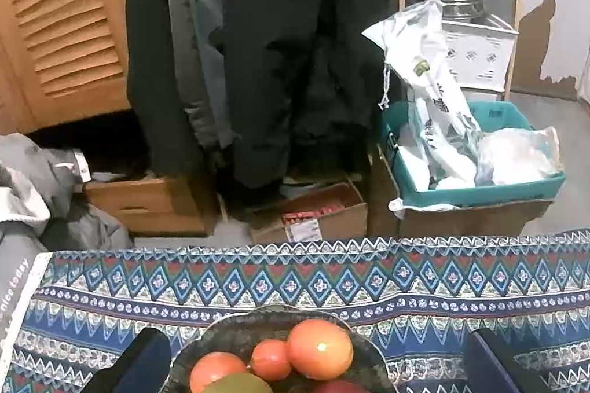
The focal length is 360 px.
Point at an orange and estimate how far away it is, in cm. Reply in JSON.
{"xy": [318, 345], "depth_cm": 32.4}
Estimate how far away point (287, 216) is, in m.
0.870
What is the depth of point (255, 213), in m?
0.892
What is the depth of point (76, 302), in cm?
41.0
